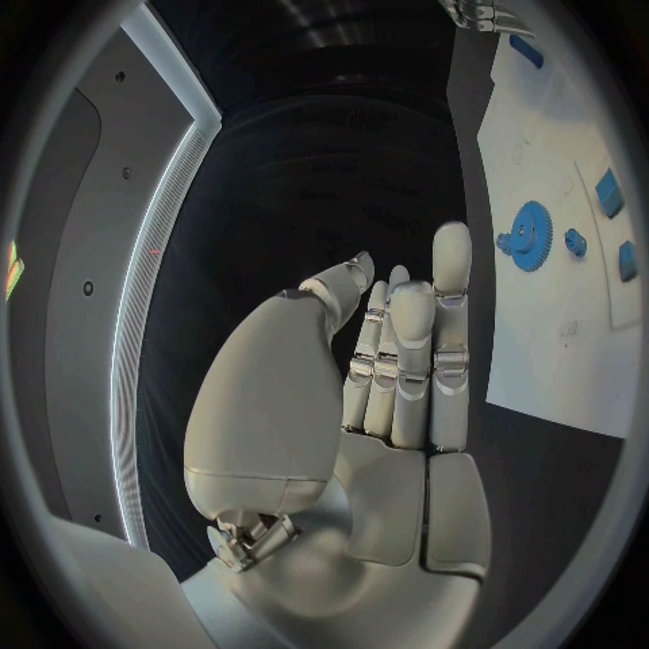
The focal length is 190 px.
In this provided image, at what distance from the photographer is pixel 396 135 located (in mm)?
624

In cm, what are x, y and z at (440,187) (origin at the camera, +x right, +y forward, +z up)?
(43.6, 56.2, 42.9)

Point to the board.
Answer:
[540, 338]

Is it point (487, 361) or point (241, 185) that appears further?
point (241, 185)

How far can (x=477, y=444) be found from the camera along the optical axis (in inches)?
7.27

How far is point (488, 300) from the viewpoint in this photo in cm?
20.8

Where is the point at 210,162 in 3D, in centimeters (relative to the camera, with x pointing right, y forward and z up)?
(-81.2, 94.2, 90.5)

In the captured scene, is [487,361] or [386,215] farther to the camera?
[386,215]

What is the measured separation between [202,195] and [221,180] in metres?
0.162

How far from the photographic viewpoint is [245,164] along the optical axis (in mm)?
828

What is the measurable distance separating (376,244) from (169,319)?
1.100m

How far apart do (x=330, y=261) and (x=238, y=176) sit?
2.359ft

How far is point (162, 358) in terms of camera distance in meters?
0.804

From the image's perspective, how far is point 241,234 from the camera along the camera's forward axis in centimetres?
75.4

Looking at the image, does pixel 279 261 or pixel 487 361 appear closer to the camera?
pixel 487 361

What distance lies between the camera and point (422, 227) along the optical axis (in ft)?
1.861

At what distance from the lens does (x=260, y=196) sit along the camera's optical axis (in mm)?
759

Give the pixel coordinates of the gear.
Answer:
[527,233]

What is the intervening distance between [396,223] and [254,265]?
56.2cm
